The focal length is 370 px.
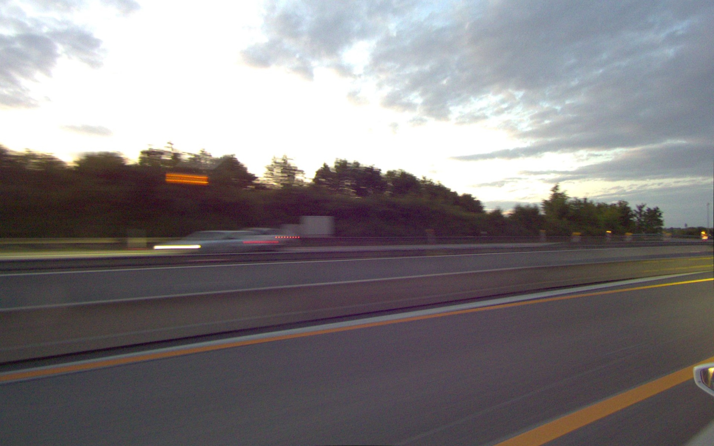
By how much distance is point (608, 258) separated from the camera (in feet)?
41.0

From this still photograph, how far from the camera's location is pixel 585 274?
32.7ft

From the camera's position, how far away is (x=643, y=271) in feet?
38.5

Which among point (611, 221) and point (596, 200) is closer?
point (611, 221)

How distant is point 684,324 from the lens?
18.8 feet

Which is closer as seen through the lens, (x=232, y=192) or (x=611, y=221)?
(x=232, y=192)

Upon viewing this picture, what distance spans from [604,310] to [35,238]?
90.4ft

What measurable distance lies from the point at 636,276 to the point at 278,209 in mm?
28766

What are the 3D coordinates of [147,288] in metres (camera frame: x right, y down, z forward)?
(-2.97, 0.85, 5.12)

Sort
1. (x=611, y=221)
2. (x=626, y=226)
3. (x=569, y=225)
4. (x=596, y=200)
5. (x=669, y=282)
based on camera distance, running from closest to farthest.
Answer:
1. (x=669, y=282)
2. (x=569, y=225)
3. (x=611, y=221)
4. (x=626, y=226)
5. (x=596, y=200)

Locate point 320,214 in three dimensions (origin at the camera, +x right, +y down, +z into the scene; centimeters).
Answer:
(-387, -106, 3643)

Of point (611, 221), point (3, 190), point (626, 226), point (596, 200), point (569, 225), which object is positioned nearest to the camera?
point (3, 190)

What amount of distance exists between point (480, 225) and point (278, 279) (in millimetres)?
40802

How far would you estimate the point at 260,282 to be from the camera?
19.8 ft

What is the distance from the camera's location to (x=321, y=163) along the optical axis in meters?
57.3

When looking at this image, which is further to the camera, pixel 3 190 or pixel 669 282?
pixel 3 190

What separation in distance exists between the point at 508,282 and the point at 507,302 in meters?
1.15

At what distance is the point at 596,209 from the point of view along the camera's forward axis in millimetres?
77805

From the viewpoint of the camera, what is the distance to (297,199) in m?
35.8

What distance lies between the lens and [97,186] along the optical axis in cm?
2687

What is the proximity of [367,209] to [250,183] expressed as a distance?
1910 cm

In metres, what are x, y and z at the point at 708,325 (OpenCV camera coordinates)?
(5.54, 1.52, 5.81)

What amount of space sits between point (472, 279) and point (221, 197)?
2684 cm
